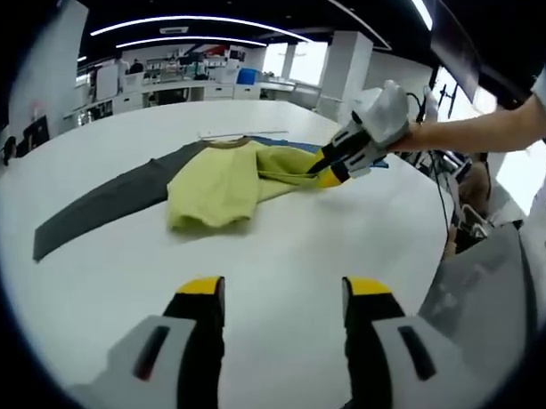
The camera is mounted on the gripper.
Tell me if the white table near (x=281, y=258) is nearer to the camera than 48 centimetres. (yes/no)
yes

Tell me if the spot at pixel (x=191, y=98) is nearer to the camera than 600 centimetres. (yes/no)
yes

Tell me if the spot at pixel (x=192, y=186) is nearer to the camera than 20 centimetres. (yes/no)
no

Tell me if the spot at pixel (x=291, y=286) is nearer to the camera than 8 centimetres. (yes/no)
no

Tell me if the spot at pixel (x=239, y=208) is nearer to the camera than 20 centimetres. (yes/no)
no

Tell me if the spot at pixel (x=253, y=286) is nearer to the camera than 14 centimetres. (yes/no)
no

